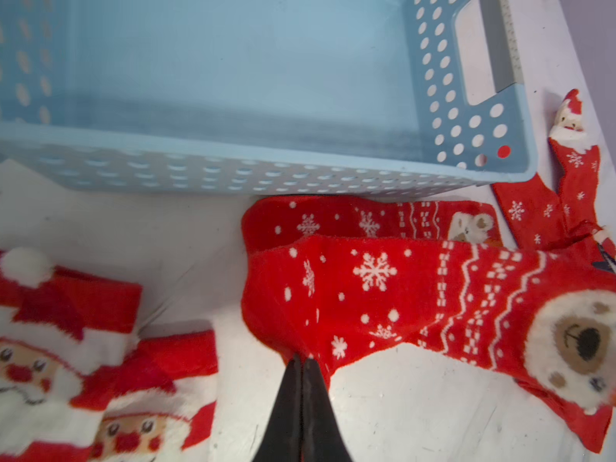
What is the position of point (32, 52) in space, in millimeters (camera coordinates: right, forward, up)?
(-131, 121, 80)

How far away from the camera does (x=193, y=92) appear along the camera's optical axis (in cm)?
17.4

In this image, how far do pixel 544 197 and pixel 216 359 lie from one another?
37.9 centimetres

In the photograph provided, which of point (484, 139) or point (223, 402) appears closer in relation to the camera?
point (223, 402)

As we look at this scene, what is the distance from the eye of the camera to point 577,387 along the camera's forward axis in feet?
0.447

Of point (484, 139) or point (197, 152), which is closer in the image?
point (197, 152)

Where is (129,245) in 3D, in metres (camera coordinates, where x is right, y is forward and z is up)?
(-0.104, 0.150, -0.008)

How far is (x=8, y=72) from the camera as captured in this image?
0.108m

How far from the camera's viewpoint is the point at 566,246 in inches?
12.09

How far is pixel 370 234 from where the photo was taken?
0.662 feet

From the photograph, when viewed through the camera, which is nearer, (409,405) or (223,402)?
(223,402)

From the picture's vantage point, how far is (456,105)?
218 mm

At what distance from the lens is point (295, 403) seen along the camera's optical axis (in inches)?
2.76

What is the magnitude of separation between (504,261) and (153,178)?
18.7 cm

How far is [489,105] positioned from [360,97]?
99 millimetres

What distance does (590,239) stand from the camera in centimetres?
30.5

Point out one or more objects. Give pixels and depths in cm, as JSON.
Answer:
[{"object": "matching sock", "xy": [381, 288], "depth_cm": 14.6}]

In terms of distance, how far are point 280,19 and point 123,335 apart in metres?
0.235
